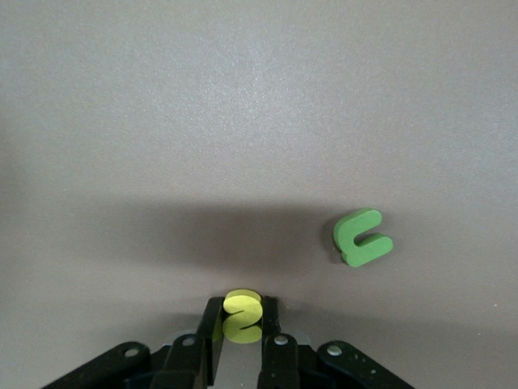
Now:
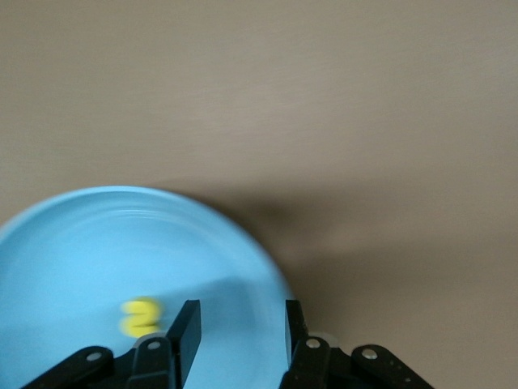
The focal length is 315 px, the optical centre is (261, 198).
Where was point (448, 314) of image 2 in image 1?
[168, 299]
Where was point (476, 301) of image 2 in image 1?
[208, 293]
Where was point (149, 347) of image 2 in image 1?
on the gripper
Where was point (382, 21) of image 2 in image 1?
out of view
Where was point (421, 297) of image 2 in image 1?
[136, 263]
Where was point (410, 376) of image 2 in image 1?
on the gripper
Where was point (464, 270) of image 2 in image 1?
[203, 246]
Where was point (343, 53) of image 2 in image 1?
out of view
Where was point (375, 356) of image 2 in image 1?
on the gripper
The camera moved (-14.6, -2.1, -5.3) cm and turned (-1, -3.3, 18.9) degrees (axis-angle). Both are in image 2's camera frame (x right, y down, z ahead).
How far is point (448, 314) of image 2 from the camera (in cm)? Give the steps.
In image 1: (168, 299)
Lens distortion: small
Without the rotation = (168, 299) rotated by (1, 3.3, -18.9) degrees = (224, 313)
Shift in x = 224 − 448 = -224 px
Pixels from centre = 224 − 261 = -37 px
Depth = (focal length × move right − pixels from centre × move ahead) ÷ shift = (315 × (-14.6) − (-37) × (-5.3)) ÷ (-224) = (-4599 − 196.1) ÷ (-224) = -4795.1 ÷ (-224) = 21.4 cm
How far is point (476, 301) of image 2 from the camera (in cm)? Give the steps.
In image 1: (208, 293)
Lens distortion: small
Without the rotation = (208, 293) rotated by (1, 3.3, -18.9) degrees = (259, 296)
Shift in x = 259 − 476 = -217 px
Pixels from centre = 259 − 261 = -2 px
Depth = (focal length × move right − pixels from centre × move ahead) ÷ shift = (315 × (-14.6) − (-2) × (-5.3)) ÷ (-217) = (-4599 − 10.6) ÷ (-217) = -4609.6 ÷ (-217) = 21.2 cm
